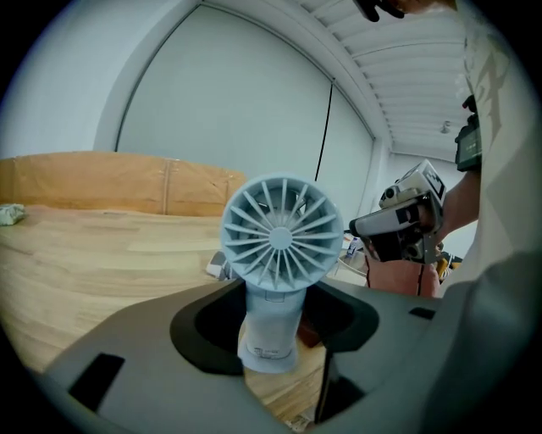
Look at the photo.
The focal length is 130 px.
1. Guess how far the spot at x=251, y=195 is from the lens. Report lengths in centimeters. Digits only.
6.9
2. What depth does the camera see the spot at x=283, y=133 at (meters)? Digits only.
1.016
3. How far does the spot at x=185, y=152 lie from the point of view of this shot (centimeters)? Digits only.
67.3
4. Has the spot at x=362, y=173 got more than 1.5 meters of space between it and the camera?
yep
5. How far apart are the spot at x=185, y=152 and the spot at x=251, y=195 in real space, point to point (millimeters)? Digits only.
907
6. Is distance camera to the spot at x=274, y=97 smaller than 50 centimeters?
nope
